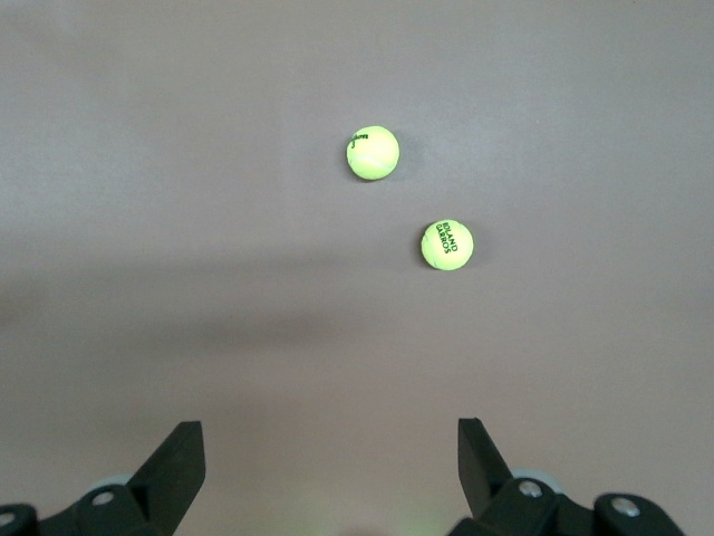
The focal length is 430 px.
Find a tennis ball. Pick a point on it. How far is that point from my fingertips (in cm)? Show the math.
Where the fingertips would meet: pixel (331, 427), depth ≈ 16.4 cm
Tennis ball: pixel (373, 150), depth ≈ 53.6 cm
Ahead = object depth − fingertip depth = 53.6 − 16.4 = 37.2 cm
Right of the fingertips ≈ 2.8 cm
Down from the fingertips ≈ -20.8 cm
Straight-line distance = √(ahead² + right² + down²) = √(37.2² + 2.8² + (-20.8)²) = 42.7 cm
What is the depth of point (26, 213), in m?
0.610
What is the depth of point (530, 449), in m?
0.664
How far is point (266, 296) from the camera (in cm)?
62.8
